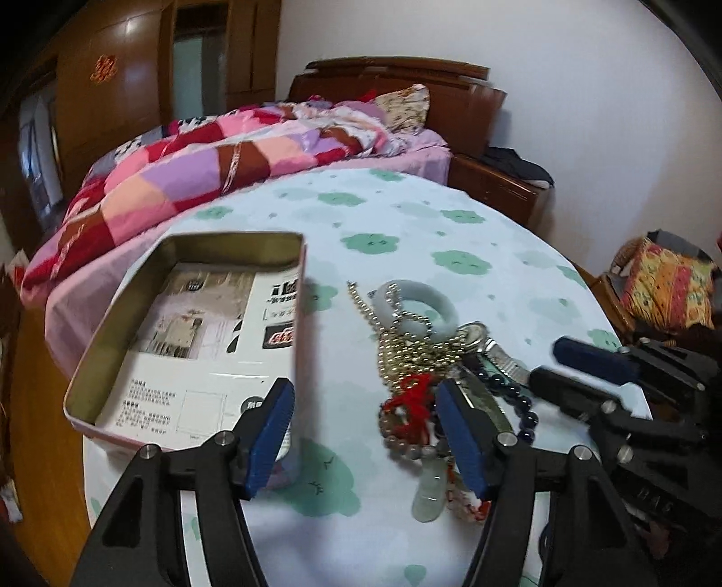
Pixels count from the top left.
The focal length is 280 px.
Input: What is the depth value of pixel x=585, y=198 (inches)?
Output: It's roughly 45.4 in from the lens.
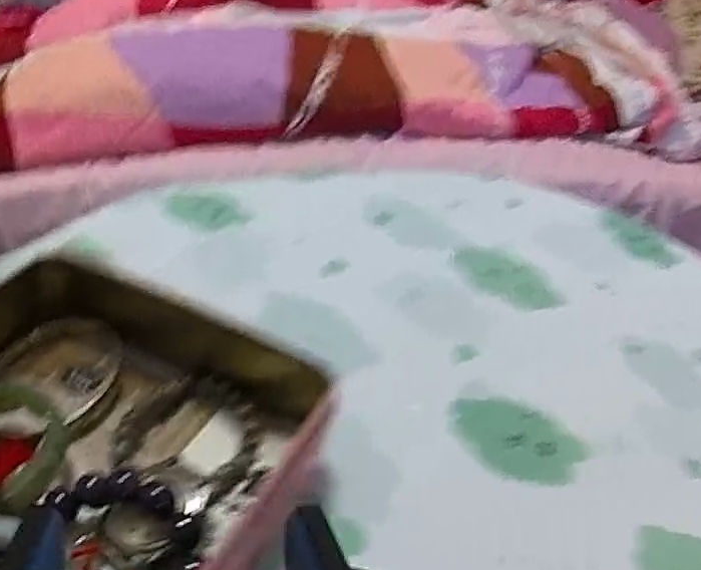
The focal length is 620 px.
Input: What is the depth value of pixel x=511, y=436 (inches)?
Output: It's roughly 10.5 in from the lens.
